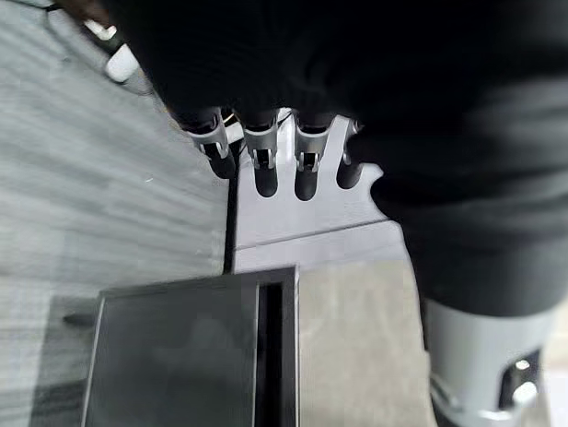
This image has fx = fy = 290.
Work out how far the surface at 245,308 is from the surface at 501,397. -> The distance is about 24.4 cm.
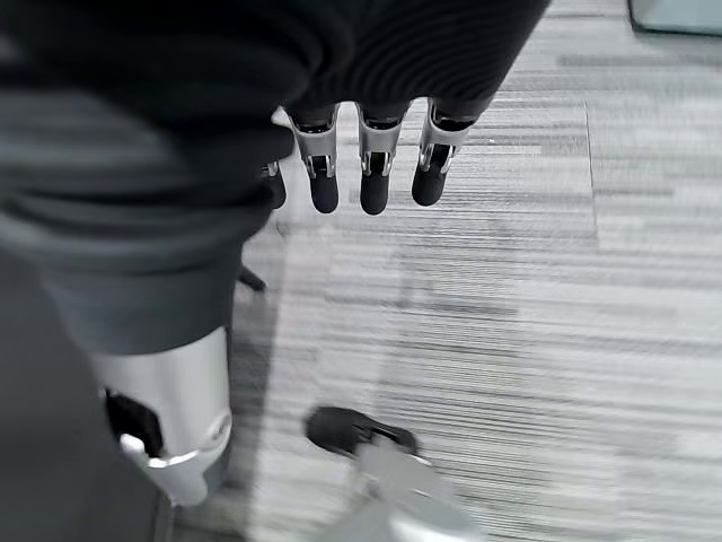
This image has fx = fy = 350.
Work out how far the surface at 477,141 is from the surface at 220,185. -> The distance is about 67.8 cm.
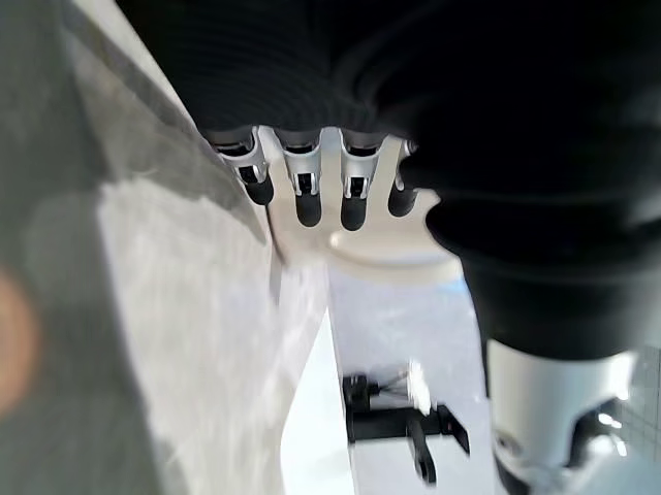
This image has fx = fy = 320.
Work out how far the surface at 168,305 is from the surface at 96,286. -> The distance is about 2.8 cm.
